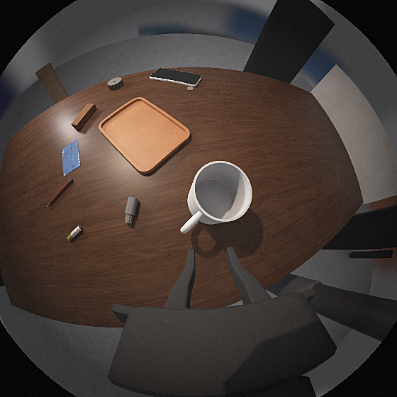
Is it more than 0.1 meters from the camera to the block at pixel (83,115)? Yep.
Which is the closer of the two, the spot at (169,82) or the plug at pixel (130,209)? When the spot at (169,82) and the plug at pixel (130,209) are compared by distance to the camera, the closer is the plug at pixel (130,209).
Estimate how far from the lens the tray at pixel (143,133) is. Looking through the camera, the tray at pixel (143,133) is about 0.28 meters away.
